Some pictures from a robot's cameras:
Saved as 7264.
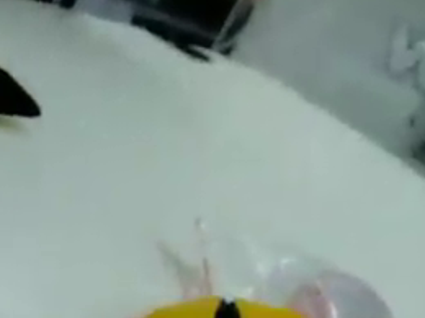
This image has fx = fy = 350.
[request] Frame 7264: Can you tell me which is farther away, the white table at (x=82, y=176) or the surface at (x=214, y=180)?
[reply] the surface at (x=214, y=180)
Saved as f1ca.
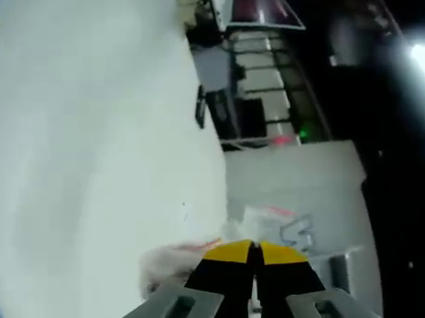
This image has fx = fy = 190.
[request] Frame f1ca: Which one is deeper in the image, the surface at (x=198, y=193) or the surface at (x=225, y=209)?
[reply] the surface at (x=225, y=209)
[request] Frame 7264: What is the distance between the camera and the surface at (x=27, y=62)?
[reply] 11.4 in
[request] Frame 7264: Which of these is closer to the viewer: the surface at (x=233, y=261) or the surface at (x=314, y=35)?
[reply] the surface at (x=233, y=261)
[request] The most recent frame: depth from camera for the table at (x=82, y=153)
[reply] 7.5 in
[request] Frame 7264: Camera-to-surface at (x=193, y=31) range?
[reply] 102.1 in
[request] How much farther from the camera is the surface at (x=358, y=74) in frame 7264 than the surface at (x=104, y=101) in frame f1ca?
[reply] 93.7 in
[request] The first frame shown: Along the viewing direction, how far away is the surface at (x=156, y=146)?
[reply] 10.6 in
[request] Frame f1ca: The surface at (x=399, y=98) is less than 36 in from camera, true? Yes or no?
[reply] no
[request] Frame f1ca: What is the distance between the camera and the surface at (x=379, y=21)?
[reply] 13.8 in
